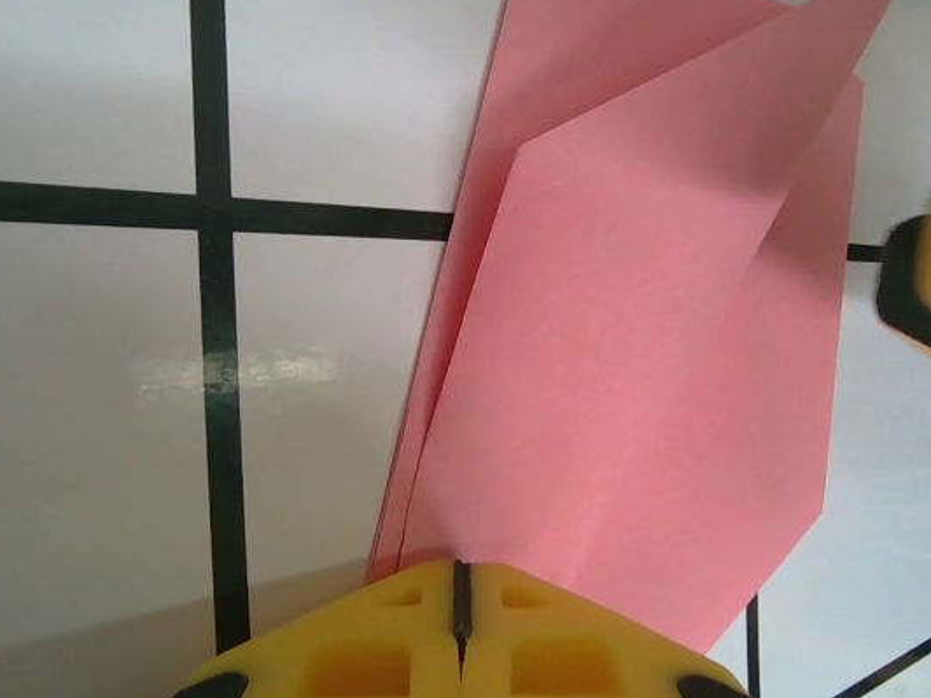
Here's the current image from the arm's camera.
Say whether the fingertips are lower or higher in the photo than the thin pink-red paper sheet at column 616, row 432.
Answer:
Lower
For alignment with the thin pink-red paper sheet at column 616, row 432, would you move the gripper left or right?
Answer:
right
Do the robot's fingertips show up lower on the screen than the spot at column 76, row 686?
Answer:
No
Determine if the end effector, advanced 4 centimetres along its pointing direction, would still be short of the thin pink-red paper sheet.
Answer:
No
